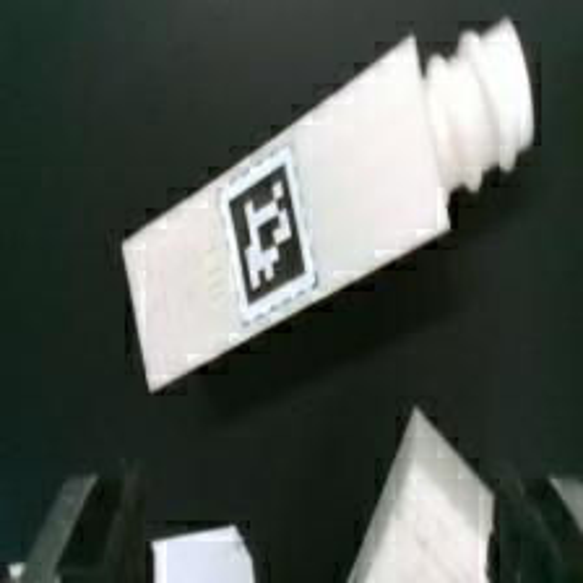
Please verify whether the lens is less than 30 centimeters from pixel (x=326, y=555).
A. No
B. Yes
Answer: B. Yes
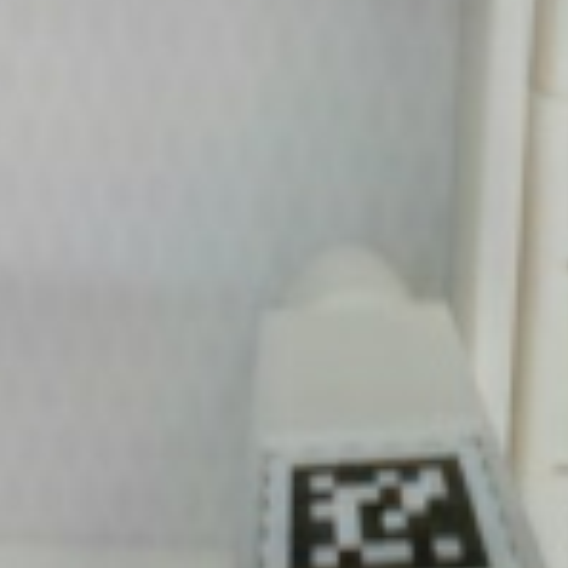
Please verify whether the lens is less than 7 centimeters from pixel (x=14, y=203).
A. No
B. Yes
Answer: A. No
